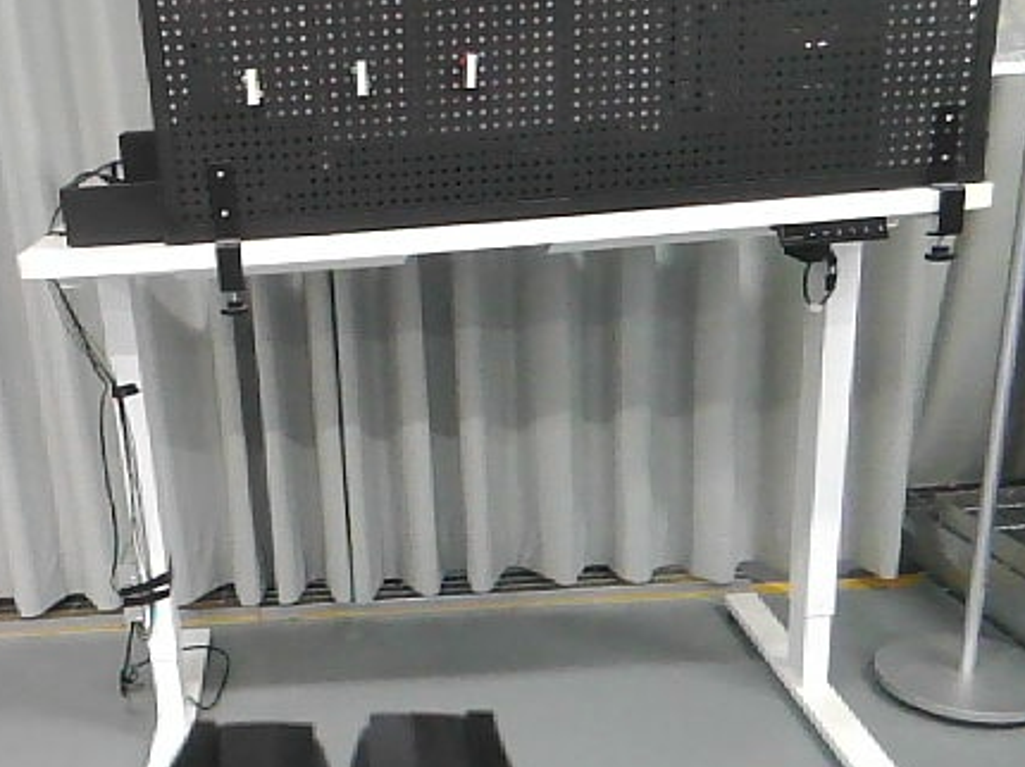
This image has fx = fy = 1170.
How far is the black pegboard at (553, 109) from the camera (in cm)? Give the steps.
True span: about 98.3 cm
Opposite edges: (153, 109), (988, 109)
Span in pixels = 988 - 153 = 835 px
Distance = focal length * true span / span in pixels = 1170 * 98.3 / 835 = 137.7 cm
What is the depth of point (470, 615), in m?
2.305
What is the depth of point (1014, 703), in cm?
182.8
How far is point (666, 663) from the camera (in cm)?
207.5
